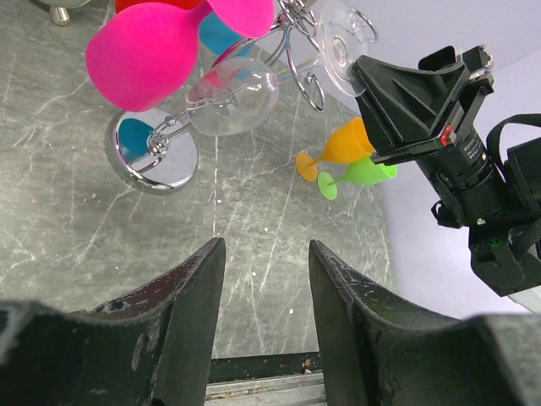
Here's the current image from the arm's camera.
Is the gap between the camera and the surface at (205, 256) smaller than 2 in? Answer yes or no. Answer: No.
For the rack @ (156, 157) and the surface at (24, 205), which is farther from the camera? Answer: rack @ (156, 157)
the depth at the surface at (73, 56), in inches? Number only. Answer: 19.1
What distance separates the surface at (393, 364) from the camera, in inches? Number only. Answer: 2.2
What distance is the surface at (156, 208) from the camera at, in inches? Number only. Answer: 19.6
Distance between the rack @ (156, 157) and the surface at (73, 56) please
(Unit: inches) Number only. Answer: 7.5
